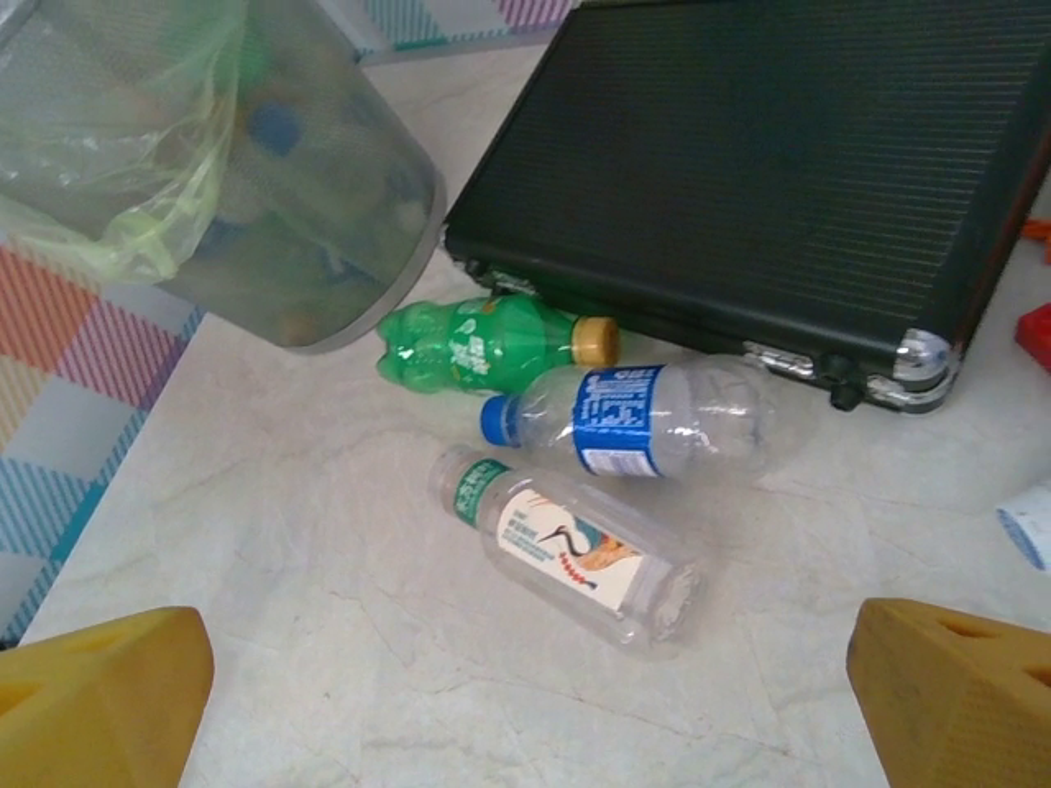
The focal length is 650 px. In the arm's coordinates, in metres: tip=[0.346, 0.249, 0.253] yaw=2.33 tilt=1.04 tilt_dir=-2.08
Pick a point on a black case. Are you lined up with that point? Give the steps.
Black case: at (772, 164)
Where the gripper would land, going straight down: (784, 712)
Error right in the image ~ 0.053 m
Error up in the image ~ 0.234 m
Image right, in the arm's axes = (cos(yaw), sin(yaw)) = (cos(2.33), sin(2.33)) = (-0.688, 0.725)
Image up, in the arm's axes = (-sin(yaw), cos(yaw)) = (-0.725, -0.688)
Move = error right * image right + error up * image up = 0.053 * (-0.688, 0.725) + 0.234 * (-0.725, -0.688) = (-0.206, -0.123) m
Goal = tip + move = (0.346, 0.249) + (-0.206, -0.123) = (0.140, 0.126) m
Distance to move = sqrt((-0.206)**2 + (-0.123)**2) = 0.240 m
Lined up (within 0.02 m)? 0.240 >= 0.02, so no
